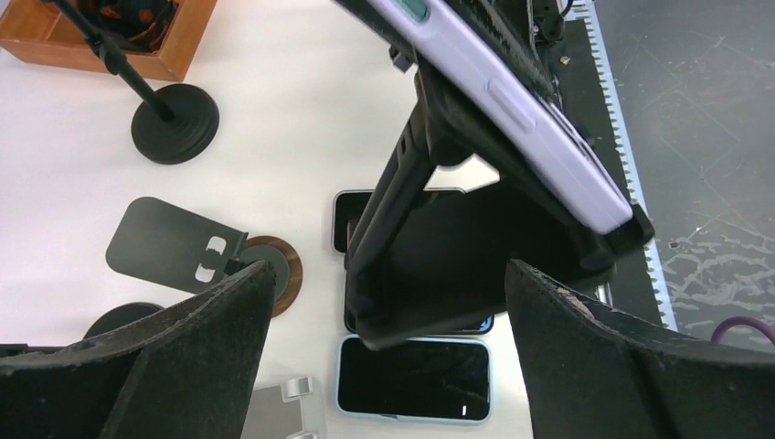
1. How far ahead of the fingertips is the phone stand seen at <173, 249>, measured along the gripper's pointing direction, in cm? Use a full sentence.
Measured along the approach axis, the fingertips are short of the phone stand seen at <173, 249> by 12 cm.
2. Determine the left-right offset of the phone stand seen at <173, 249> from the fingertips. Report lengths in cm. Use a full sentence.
Laterally, the phone stand seen at <173, 249> lies away from the gripper tips by 19 cm to the left.
